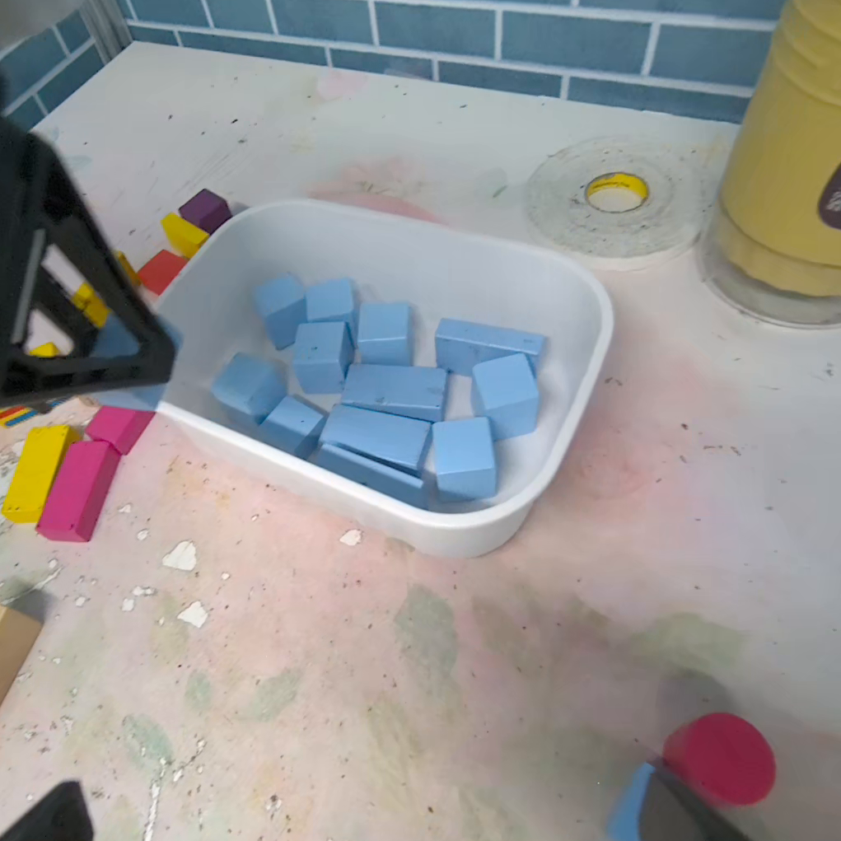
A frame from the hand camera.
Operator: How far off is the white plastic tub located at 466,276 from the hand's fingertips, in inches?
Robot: 11.8
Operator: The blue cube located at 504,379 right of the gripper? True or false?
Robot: True.
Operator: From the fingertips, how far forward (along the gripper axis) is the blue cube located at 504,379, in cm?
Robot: 23.4
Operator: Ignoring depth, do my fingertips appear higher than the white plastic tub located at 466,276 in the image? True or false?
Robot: False.
